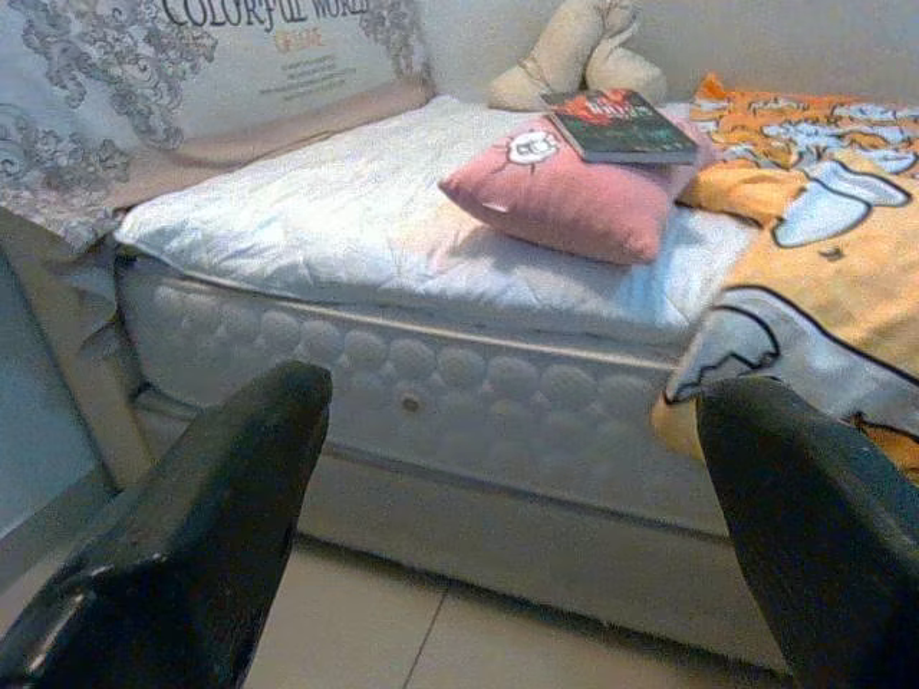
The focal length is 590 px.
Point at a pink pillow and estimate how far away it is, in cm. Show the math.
Position in the image: (527, 187)
Edges: (442, 190), (681, 190)
Apparent size = 681 - 442 = 239 px
Physical size: about 29.4 cm
Depth = focal length * physical size / apparent size = 590 * 29.4 / 239 = 72.6 cm
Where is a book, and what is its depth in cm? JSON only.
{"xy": [610, 125], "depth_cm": 71.8}
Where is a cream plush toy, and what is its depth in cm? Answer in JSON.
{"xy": [585, 35], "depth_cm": 152.6}
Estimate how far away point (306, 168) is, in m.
1.116
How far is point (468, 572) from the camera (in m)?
0.953
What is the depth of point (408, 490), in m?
0.902
